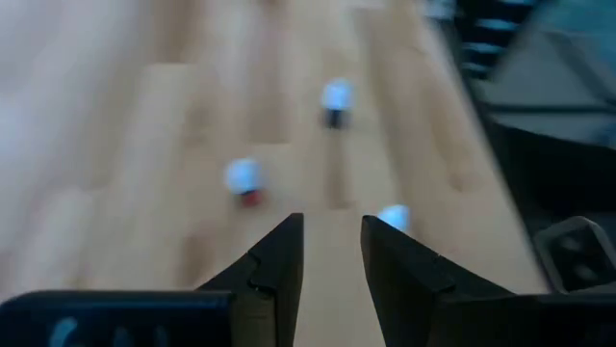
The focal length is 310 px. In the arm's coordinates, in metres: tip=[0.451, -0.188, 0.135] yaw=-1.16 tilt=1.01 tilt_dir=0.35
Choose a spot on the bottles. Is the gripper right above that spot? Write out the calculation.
Bottles: at (243, 177)
Where the gripper would land: (308, 319)
Error right in the image ≈ -0.051 m
Error up in the image ≈ 0.089 m
Image right, in the arm's axes = (cos(yaw), sin(yaw)) = (cos(-1.16), sin(-1.16)) = (0.399, -0.917)
Image up, in the arm's axes = (-sin(yaw), cos(yaw)) = (0.917, 0.399)
Move = error right · image right + error up · image up = -0.051 · (0.399, -0.917) + 0.089 · (0.917, 0.399) = (0.061, 0.082) m
Target = tip + move = (0.451, -0.188) + (0.061, 0.082) = (0.512, -0.106) m
Distance to move = √(0.061² + 0.082²) = 0.102 m
Lined up (within 0.02 m)? 0.102 ≥ 0.02, so no
